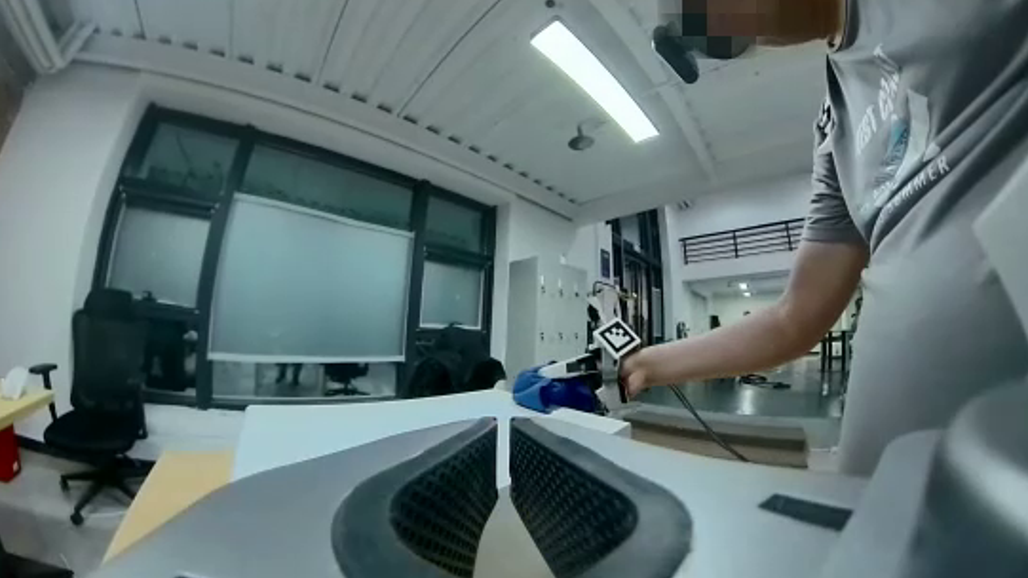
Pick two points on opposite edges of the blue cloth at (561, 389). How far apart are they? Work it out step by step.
Physical size ≈ 13.5 cm
Edges: (514, 389), (591, 389)
Size in pixels = 591 − 514 = 77 px
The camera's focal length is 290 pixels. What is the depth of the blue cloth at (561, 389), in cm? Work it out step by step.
Depth = focal length × physical size / size in pixels = 290 × 13.5 / 77 = 50.8 cm
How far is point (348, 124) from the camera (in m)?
2.064
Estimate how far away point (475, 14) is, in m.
1.357
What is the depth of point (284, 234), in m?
2.048
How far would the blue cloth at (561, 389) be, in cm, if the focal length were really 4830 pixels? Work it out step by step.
Depth = focal length × physical size / size in pixels = 4830 × 13.5 / 77 = 846.8 cm
